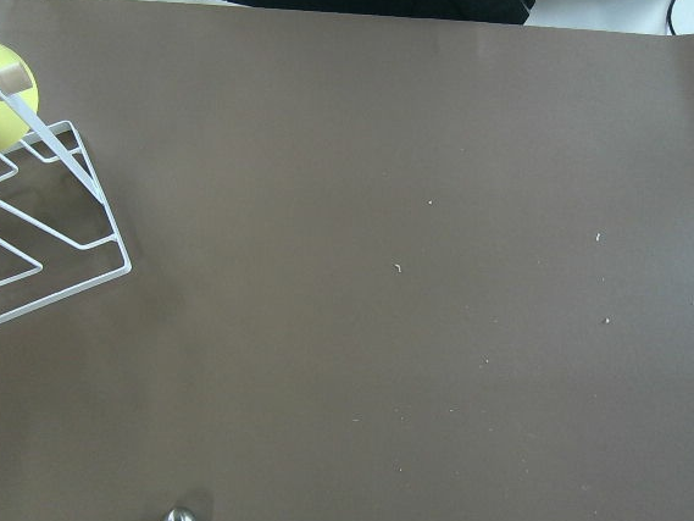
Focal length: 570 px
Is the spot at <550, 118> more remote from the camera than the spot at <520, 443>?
yes

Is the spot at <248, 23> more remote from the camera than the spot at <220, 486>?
yes

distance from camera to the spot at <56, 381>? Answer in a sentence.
Along the camera's viewing axis, the spot at <56, 381> is 40.9 centimetres out.

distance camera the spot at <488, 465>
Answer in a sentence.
In this image, the depth of the spot at <488, 465> is roughly 43.5 centimetres.

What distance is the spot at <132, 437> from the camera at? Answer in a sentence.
Seen from the camera, the spot at <132, 437> lies at a depth of 40.7 centimetres.

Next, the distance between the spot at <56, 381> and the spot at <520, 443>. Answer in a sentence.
The direct distance between the spot at <56, 381> and the spot at <520, 443> works out to 35.1 centimetres.

